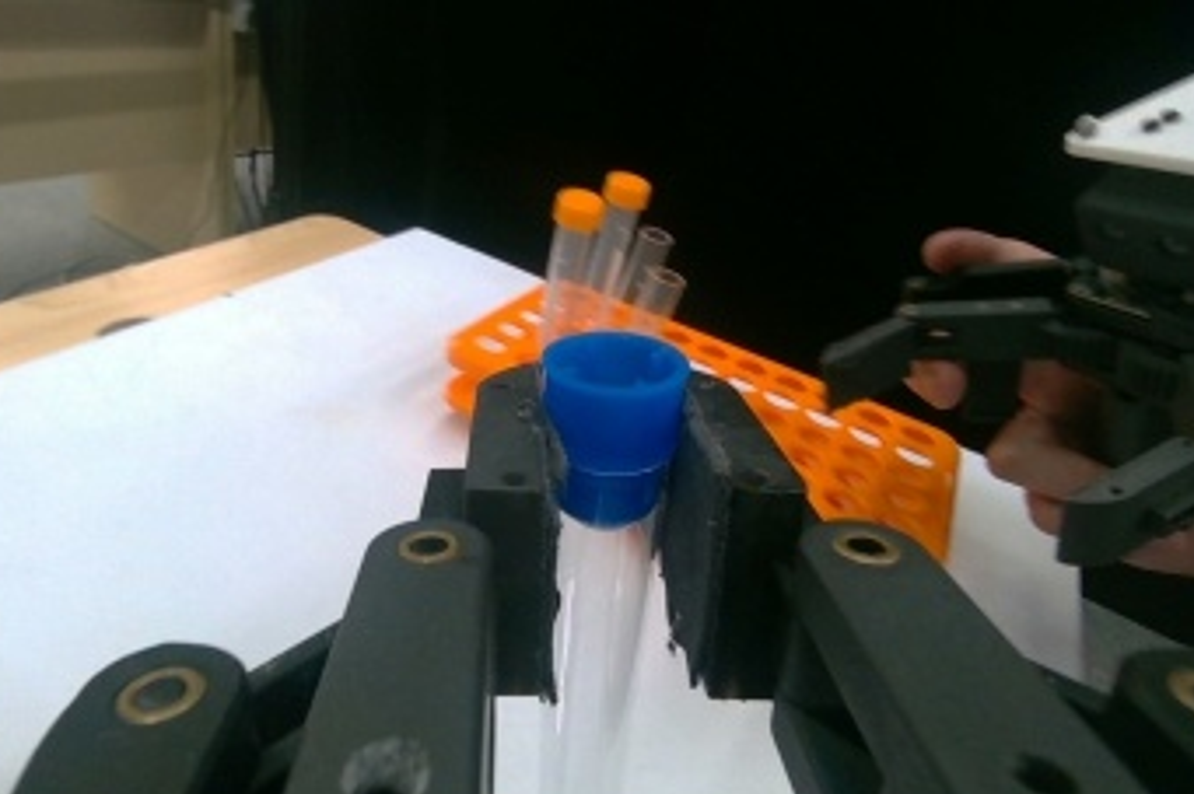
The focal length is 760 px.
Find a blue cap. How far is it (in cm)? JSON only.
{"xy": [607, 445], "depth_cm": 9.6}
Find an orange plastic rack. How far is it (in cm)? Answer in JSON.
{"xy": [873, 463], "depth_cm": 35.8}
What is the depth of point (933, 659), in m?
0.058
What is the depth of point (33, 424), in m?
0.348
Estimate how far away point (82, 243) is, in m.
1.960
